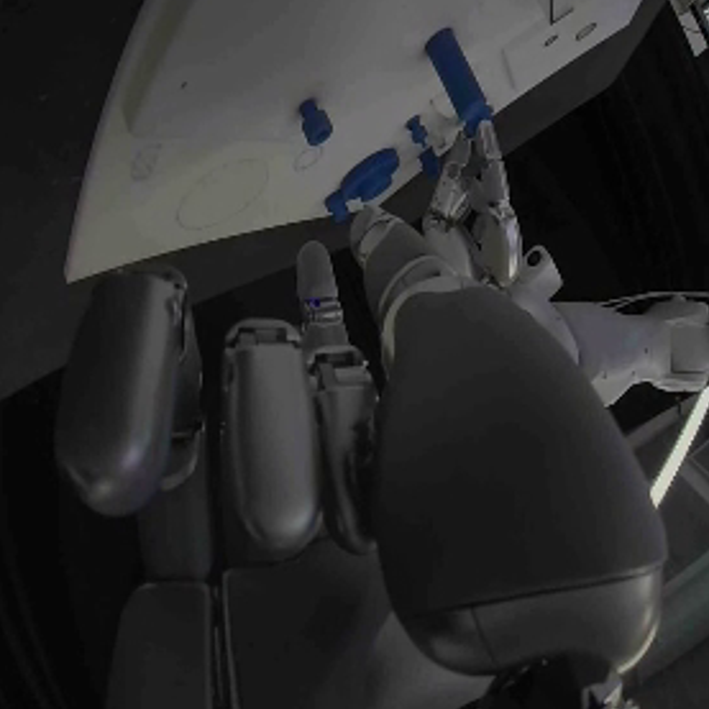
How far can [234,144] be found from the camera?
0.161 metres

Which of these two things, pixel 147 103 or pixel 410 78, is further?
pixel 410 78

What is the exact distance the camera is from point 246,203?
232 mm

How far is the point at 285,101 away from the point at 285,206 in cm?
15.1

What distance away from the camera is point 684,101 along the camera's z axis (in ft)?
2.625

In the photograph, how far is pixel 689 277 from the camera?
92.6 centimetres

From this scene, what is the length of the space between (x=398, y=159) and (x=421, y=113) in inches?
1.87

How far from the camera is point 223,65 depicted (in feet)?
0.306

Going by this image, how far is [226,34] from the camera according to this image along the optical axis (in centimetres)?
8.3

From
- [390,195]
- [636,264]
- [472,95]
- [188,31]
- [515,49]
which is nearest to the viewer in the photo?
[188,31]

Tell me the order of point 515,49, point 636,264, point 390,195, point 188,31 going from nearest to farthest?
1. point 188,31
2. point 515,49
3. point 390,195
4. point 636,264

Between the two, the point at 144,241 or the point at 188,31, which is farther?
the point at 144,241

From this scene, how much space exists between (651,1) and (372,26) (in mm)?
371

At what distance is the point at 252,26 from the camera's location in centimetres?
8.5

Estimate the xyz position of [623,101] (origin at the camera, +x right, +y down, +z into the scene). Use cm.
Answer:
(104.0, -79.8, 92.7)

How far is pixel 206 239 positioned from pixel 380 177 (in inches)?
6.22

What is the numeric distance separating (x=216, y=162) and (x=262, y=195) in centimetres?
7.1

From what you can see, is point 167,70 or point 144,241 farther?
point 144,241

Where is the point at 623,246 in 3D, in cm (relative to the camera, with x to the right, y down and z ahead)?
(102.3, -32.1, 102.6)

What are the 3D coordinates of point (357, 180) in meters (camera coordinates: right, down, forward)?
(0.001, -0.123, 0.287)

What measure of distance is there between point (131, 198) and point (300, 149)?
0.109m

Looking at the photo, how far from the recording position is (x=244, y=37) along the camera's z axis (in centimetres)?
8.7

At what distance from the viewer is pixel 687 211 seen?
892 millimetres
